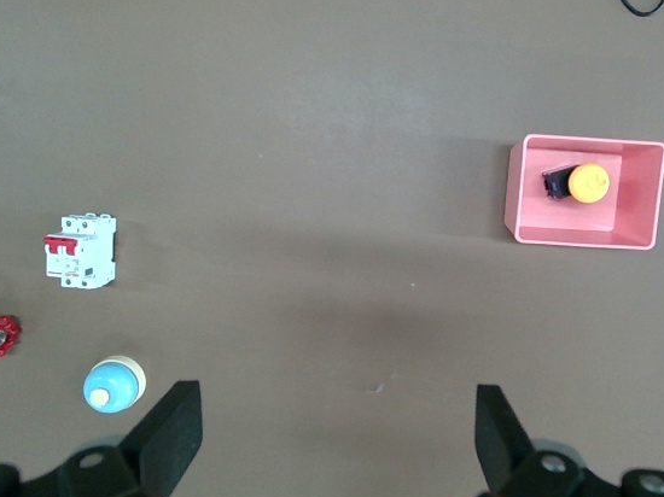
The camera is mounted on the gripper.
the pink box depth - 52.8 cm.
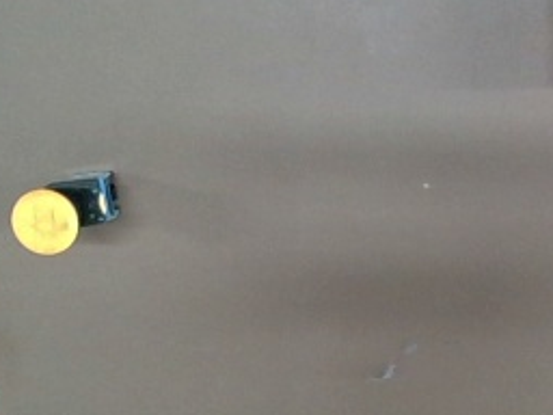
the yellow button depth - 48.5 cm.
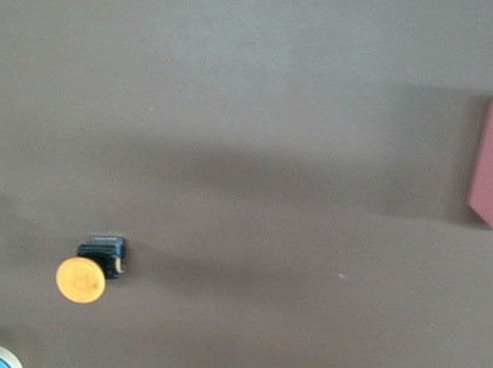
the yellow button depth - 37.7 cm.
